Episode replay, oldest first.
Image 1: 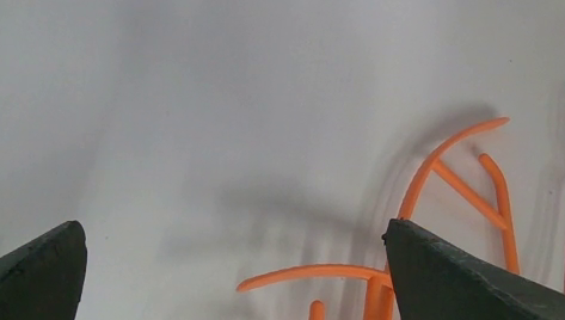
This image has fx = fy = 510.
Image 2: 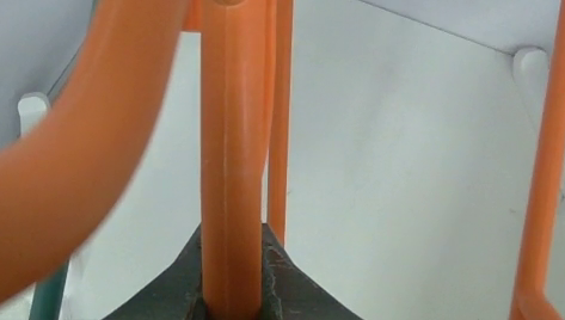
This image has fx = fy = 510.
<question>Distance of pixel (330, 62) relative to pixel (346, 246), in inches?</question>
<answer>Just about 8.1in.</answer>
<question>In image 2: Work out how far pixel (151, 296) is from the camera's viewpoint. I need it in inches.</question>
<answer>I'd say 3.5in.</answer>
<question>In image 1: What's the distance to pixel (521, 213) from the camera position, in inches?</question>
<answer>I'd estimate 12.9in.</answer>
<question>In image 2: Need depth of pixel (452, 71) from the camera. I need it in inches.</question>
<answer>It's roughly 22.6in from the lens.</answer>
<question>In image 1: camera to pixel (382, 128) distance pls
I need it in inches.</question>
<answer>The camera is 12.8in from pixel (382, 128).</answer>
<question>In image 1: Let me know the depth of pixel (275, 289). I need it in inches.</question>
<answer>Estimated at 10.5in.</answer>
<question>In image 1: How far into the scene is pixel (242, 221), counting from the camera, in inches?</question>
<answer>It's about 10.9in away.</answer>
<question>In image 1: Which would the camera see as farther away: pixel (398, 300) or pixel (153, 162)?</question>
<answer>Pixel (153, 162) is farther.</answer>
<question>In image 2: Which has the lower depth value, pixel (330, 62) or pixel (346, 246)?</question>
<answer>Pixel (346, 246) is closest.</answer>
